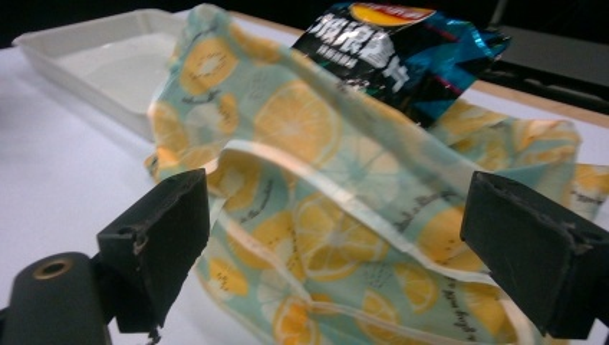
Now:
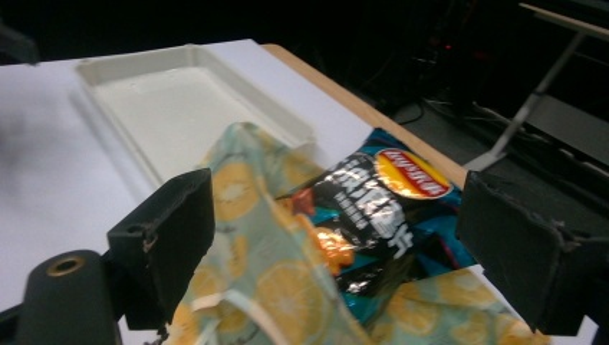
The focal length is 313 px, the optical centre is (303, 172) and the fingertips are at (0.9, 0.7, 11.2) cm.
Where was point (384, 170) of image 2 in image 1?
[361, 13]
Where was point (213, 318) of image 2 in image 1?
[218, 196]
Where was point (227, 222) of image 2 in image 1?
[210, 89]
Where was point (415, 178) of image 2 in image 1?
[395, 12]
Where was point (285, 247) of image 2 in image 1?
[274, 77]
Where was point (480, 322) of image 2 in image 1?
[496, 147]
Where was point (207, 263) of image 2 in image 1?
[198, 141]
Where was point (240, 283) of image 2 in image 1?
[237, 134]
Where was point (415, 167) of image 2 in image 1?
[393, 7]
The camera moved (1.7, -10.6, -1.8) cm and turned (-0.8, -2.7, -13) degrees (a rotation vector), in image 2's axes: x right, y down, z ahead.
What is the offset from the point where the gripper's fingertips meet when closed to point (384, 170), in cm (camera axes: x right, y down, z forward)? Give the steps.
Match in image 1: (361, 13)
Lens distortion: small
Corrected for the turn = (361, 13) rotated by (0.8, 2.7, 13) degrees = (412, 25)
Shift in y = 25 - 170 = -145 px
Pixels from centre = 25 - 172 = -147 px
Depth = (focal length * move down - pixels from centre * move ahead) / shift = (313 * (-10.6) - (-147) * (-1.8)) / (-145) = (-3317.8 - 264.6) / (-145) = -3582.4 / (-145) = 24.7 cm
Right of the camera = (x - centre x) * depth / focal length = (384 - 303) * 24.7 / 313 = 6.4 cm
Down from the camera = (y - centre y) * depth / focal length = (170 - 172) * 24.7 / 313 = -0.2 cm
Offset = (right, down, depth) - fingertips = (6.4, -0.2, 24.7) - (0.9, 0.7, 11.2) = (5.5, -0.9, 13.5) cm
Between the fingers? no
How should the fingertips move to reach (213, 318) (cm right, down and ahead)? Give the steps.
Match in image 1: (218, 196)
Lens distortion: small
Corrected for the turn = (218, 196) rotated by (0.8, 2.7, 13) degrees = (231, 174)
Shift in y = 174 - 318 = -144 px
Pixels from centre = 174 - 172 = 2 px
Depth = (focal length * move down - pixels from centre * move ahead) / shift = (313 * (-10.6) - 2 * (-1.8)) / (-144) = (-3317.8 - (-3.6)) / (-144) = -3314.2 / (-144) = 23.0 cm
Right of the camera = (x - centre x) * depth / focal length = (213 - 303) * 23.0 / 313 = -6.6 cm
Down from the camera = (y - centre y) * depth / focal length = (318 - 172) * 23.0 / 313 = 10.7 cm
Offset = (right, down, depth) - fingertips = (-6.6, 10.7, 23.0) - (0.9, 0.7, 11.2) = (-7.5, 10.0, 11.8) cm
Between the fingers? no
